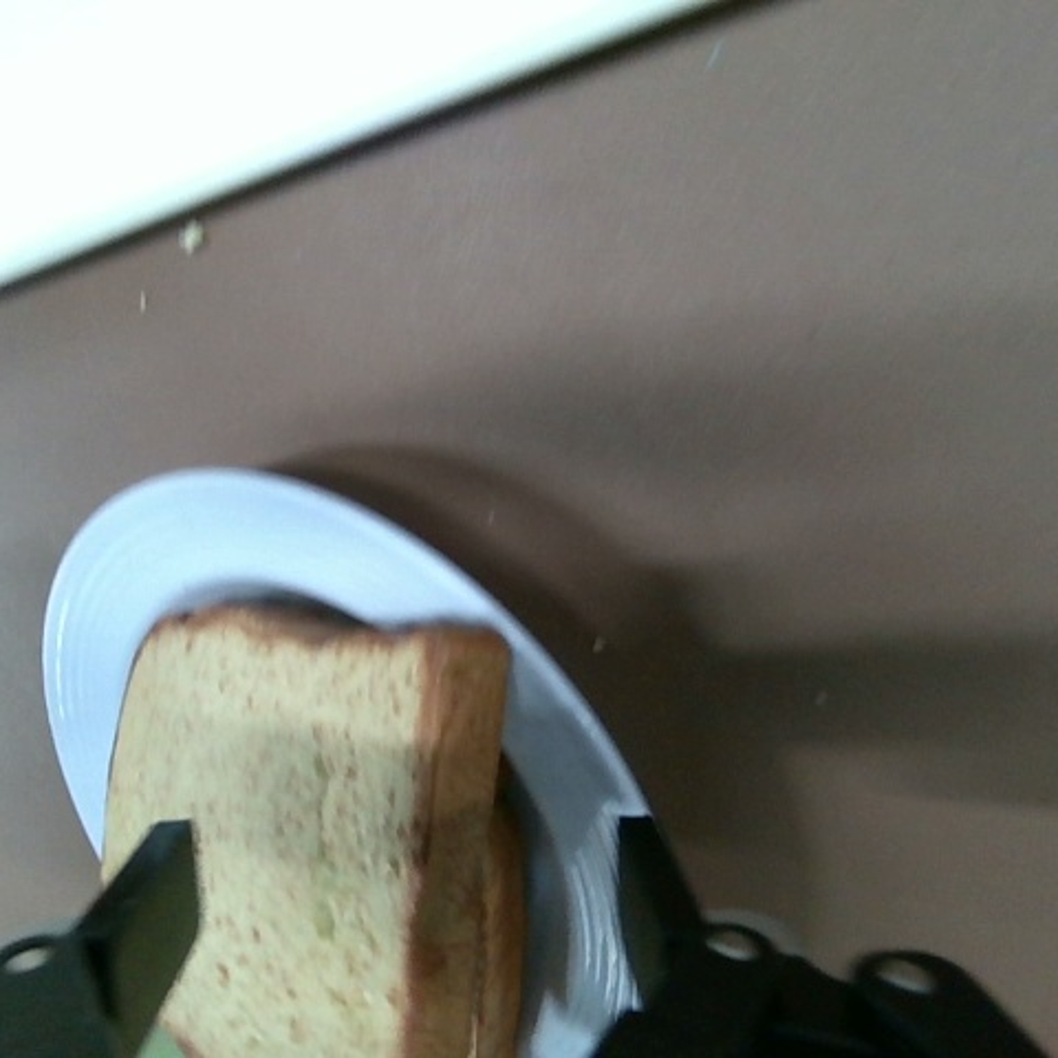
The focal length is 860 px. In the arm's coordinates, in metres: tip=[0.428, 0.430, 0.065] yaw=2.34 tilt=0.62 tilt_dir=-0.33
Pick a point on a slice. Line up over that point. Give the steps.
Slice: at (322, 750)
Going straight down, the gripper lands at: (418, 830)
Offset right in the image ≈ -0.028 m
Offset up in the image ≈ 0.006 m
Image right, in the arm's axes = (cos(yaw), sin(yaw)) = (cos(2.34), sin(2.34)) = (-0.696, 0.718)
Image up, in the arm's axes = (-sin(yaw), cos(yaw)) = (-0.718, -0.696)
Move = offset right · image right + offset up · image up = -0.028 · (-0.696, 0.718) + 0.006 · (-0.718, -0.696) = (0.015, -0.024) m
New position = tip + move = (0.428, 0.430) + (0.015, -0.024) = (0.443, 0.406) m
Length of the move = √(0.015² + (-0.024)²) = 0.028 m
Already lined up (within 0.02 m)? 0.028 ≥ 0.02, so no
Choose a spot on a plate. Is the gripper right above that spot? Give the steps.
Plate: at (190, 538)
Going straight down, the gripper lands at: (418, 830)
Offset right in the image ≈ -0.092 m
Offset up in the image ≈ 0.032 m
Image right, in the arm's axes = (cos(yaw), sin(yaw)) = (cos(2.34), sin(2.34)) = (-0.696, 0.718)
Image up, in the arm's axes = (-sin(yaw), cos(yaw)) = (-0.718, -0.696)
Move = offset right · image right + offset up · image up = -0.092 · (-0.696, 0.718) + 0.032 · (-0.718, -0.696) = (0.041, -0.088) m
New position = tip + move = (0.428, 0.430) + (0.041, -0.088) = (0.469, 0.342) m
Length of the move = √(0.041² + (-0.088)²) = 0.097 m
Lined up (within 0.02 m)? 0.097 ≥ 0.02, so no
